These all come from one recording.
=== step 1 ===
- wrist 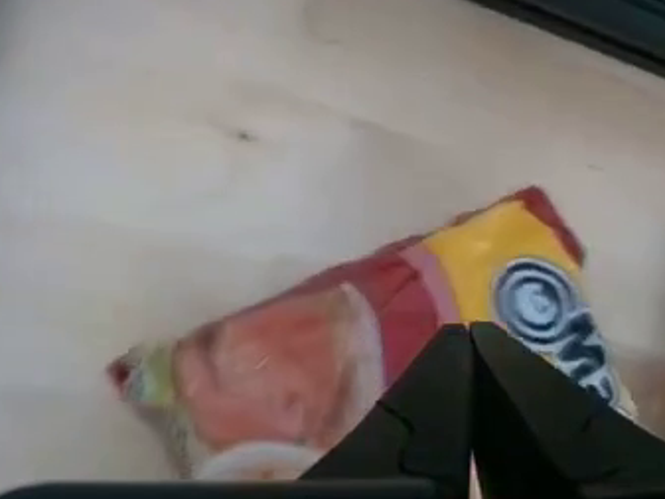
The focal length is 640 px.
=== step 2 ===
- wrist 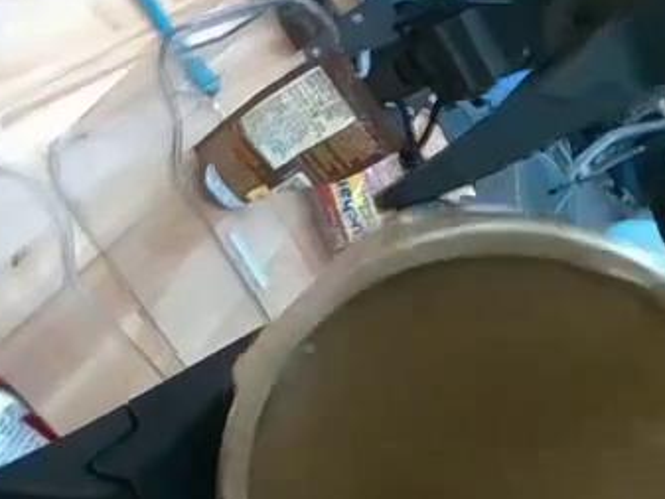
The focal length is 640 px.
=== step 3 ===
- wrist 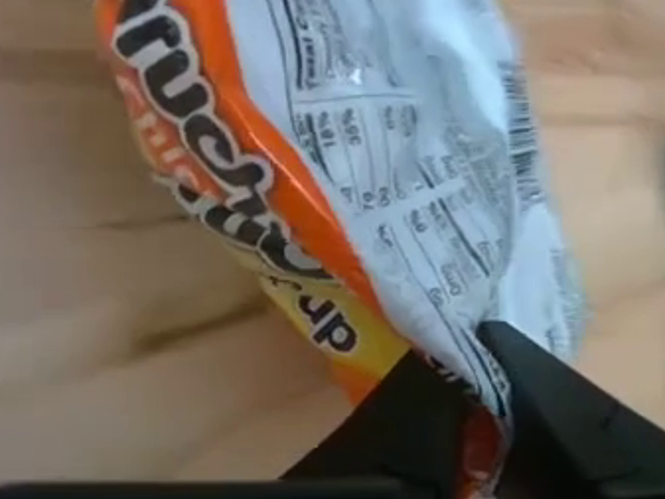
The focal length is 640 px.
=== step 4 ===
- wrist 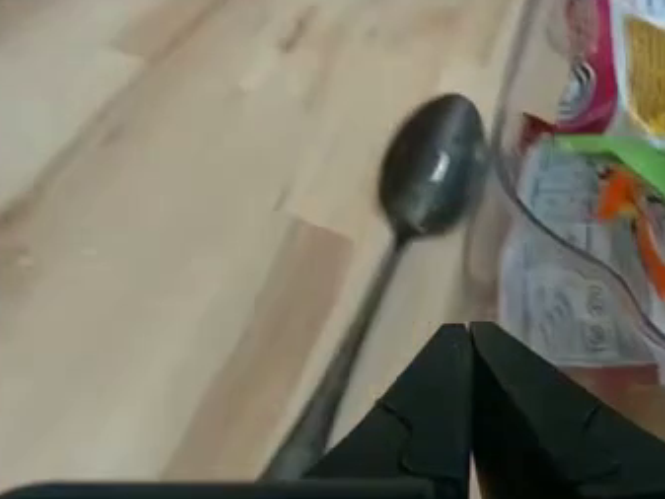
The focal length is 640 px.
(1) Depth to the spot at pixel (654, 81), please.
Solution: Roughly 0.142 m
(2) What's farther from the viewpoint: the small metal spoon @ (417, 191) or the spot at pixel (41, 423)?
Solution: The small metal spoon @ (417, 191)
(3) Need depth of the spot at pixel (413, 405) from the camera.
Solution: Roughly 0.074 m
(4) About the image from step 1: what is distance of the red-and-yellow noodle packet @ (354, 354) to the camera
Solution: Roughly 0.142 m
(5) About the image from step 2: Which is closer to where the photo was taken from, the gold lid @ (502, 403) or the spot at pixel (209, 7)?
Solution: The gold lid @ (502, 403)
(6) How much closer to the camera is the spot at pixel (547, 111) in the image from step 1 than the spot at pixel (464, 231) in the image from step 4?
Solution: 0.078 m
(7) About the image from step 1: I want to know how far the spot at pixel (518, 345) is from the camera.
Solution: Roughly 0.092 m
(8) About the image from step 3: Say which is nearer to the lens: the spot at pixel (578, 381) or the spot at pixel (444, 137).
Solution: The spot at pixel (578, 381)
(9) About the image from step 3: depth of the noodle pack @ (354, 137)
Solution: Roughly 0.093 m
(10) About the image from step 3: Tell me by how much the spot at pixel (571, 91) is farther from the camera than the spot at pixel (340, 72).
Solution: Roughly 0.112 m
